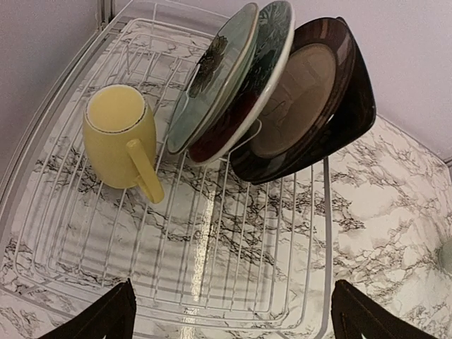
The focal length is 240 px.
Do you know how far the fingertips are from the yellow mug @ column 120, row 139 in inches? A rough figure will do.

6in

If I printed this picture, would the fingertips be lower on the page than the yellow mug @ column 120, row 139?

yes

